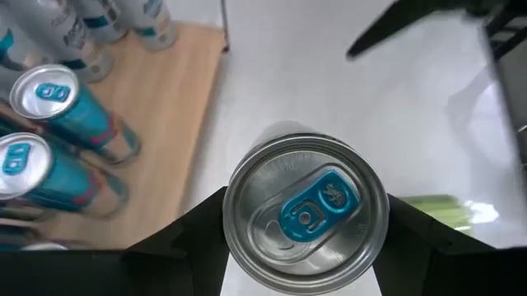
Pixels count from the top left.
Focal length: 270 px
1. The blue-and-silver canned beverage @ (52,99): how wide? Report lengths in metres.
0.047 m.
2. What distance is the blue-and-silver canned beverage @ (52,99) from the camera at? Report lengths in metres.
0.211 m.
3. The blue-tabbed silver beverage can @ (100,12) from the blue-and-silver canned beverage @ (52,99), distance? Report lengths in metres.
0.200 m.
